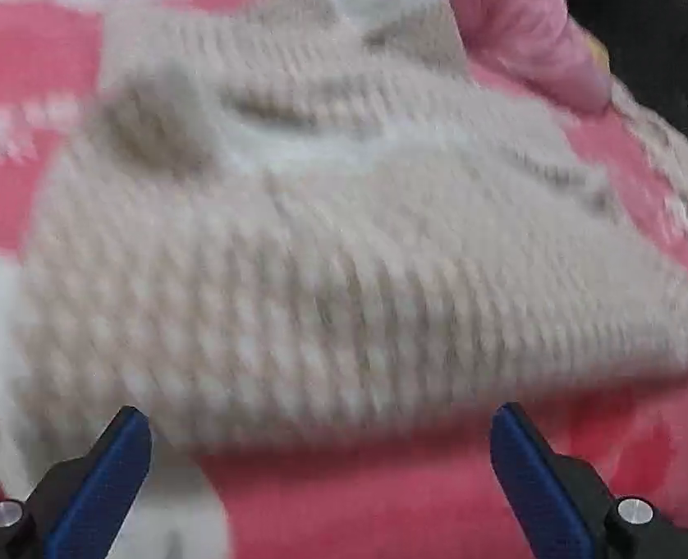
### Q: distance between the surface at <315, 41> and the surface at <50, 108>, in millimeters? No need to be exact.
189 millimeters

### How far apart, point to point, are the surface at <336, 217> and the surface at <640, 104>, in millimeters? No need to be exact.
1133 millimeters

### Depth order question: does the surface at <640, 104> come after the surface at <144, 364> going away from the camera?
yes

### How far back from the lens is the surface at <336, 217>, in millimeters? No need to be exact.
209 millimeters

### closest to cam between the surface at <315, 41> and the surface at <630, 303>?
the surface at <630, 303>

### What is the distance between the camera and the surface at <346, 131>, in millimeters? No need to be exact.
263 millimeters

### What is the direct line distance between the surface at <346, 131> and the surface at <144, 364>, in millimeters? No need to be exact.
173 millimeters

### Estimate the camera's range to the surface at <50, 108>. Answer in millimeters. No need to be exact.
243 millimeters

